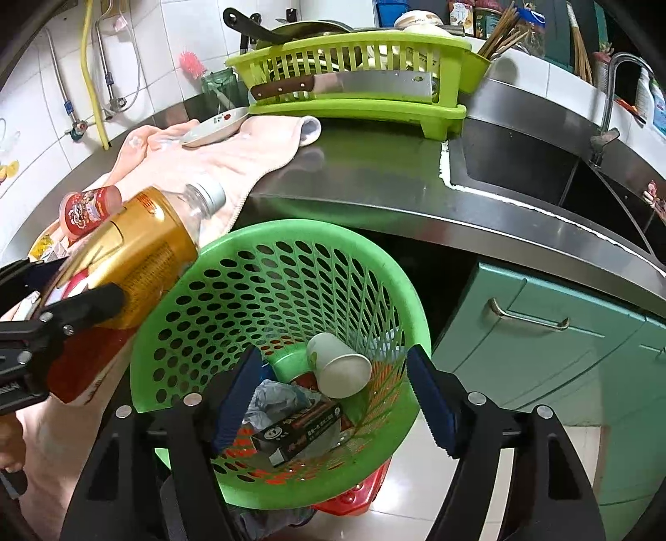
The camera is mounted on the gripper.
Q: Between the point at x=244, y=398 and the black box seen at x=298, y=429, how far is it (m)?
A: 0.177
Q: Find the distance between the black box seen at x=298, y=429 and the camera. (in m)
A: 0.232
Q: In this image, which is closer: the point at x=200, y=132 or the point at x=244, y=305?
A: point at x=244, y=305
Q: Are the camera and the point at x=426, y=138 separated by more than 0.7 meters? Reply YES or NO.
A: NO.
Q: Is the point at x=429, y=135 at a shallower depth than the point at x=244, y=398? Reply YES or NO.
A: NO.
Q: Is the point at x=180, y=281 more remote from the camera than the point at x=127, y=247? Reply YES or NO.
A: YES.
